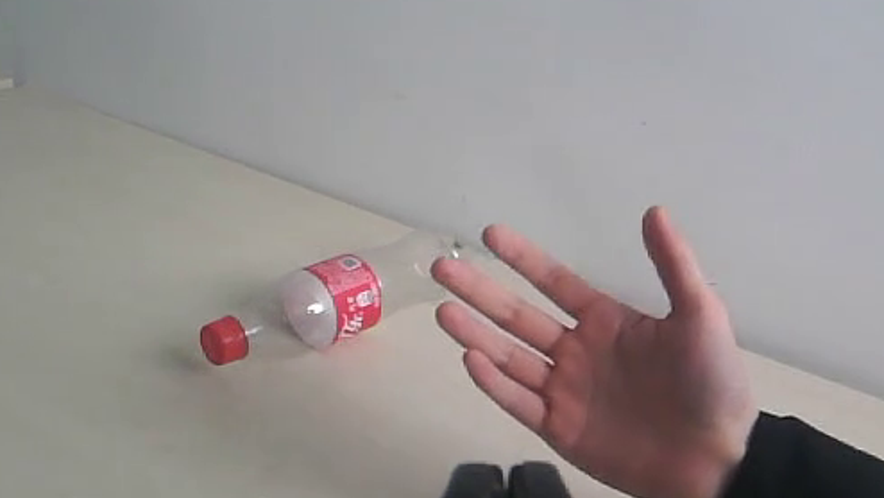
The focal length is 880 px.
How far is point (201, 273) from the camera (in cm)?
72.7
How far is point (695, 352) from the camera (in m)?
0.365
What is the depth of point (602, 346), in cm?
40.7
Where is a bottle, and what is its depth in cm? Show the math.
Position in the image: (330, 300)
Edges: (318, 262), (346, 340)
Size in pixels = sqrt((346 - 318)**2 + (340 - 262)**2) = 83 px
True size ~ 6.0 cm
Distance from the camera = focal length * true size / size in pixels = 880 * 6.0 / 83 = 63.6 cm
